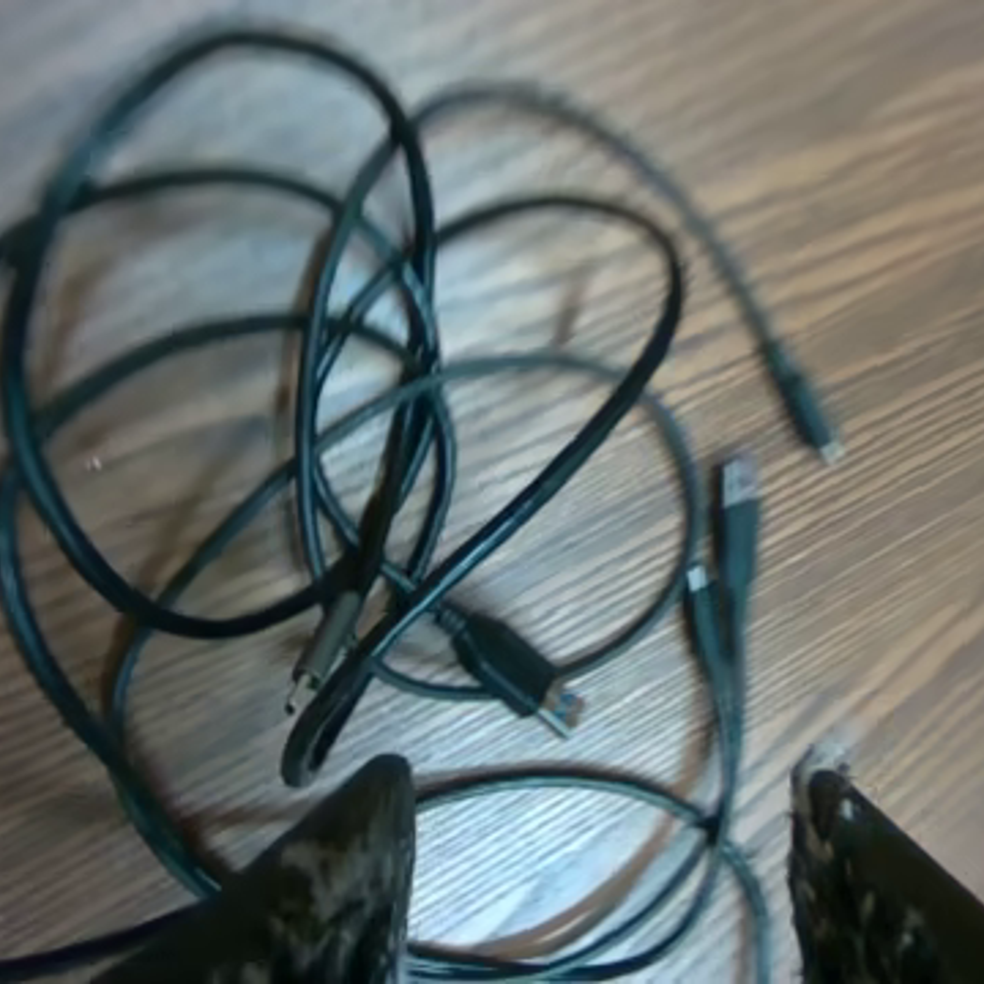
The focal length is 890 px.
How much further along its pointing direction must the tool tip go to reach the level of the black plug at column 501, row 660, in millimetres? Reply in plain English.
In the gripper's forward direction, the gap from the tips to the black plug at column 501, row 660 measures 126 mm.
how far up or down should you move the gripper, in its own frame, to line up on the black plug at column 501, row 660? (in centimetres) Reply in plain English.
For the arm to point straight at the black plug at column 501, row 660, its up/down shift in the gripper frame is 7.4 cm down.
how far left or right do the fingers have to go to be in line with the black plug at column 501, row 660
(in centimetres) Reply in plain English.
The off-center distance of the black plug at column 501, row 660 from the gripper centerline is 3.1 cm left.
